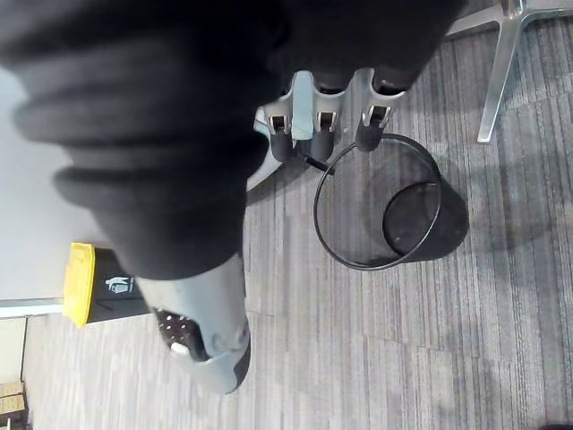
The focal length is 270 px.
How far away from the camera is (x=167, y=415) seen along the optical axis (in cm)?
121.3

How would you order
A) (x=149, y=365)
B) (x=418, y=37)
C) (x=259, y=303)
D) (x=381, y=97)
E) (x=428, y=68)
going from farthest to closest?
(x=149, y=365) > (x=259, y=303) > (x=428, y=68) > (x=381, y=97) > (x=418, y=37)

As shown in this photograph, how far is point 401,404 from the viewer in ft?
1.925

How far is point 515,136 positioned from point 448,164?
0.122 metres

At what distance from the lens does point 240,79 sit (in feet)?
0.161

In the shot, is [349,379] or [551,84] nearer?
[551,84]

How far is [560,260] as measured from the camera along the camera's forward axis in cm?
45.8

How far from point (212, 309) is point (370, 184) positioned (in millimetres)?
725

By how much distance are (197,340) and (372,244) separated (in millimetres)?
675

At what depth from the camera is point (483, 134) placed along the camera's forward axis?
0.570 metres

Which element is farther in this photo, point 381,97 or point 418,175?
point 418,175

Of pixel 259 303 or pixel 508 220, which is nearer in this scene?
pixel 508 220

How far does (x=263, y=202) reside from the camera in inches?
40.72

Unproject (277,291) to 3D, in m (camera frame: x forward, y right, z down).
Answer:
(0.894, -0.002, 0.222)

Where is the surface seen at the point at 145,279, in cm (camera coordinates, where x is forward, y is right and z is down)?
(6.3, -3.1, 1.3)

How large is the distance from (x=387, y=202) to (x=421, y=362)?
371mm

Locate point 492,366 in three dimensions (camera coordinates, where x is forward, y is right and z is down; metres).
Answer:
(0.494, 0.398, 0.264)

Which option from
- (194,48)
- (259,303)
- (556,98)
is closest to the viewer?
(194,48)

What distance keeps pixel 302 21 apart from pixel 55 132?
52 millimetres

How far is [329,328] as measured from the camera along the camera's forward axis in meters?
0.735

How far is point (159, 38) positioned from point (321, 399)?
2.771 feet

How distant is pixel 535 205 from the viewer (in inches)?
19.53

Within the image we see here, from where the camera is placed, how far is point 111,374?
1.775 m
